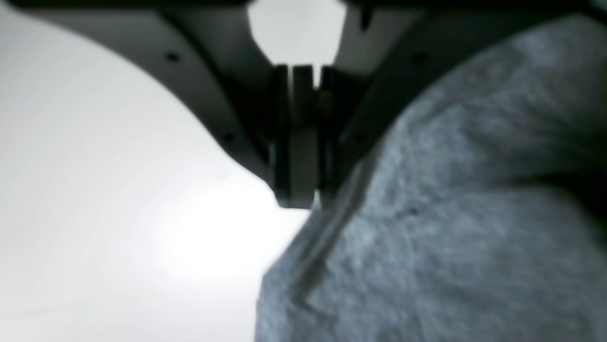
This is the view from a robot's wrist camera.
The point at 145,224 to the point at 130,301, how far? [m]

Approximately 0.062 meters

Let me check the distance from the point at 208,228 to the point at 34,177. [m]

Approximately 0.248 meters

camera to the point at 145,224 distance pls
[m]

Approximately 0.295 meters

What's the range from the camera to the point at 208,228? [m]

Approximately 0.265 meters

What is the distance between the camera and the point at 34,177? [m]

Approximately 0.377 meters

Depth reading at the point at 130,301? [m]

Approximately 0.292 meters

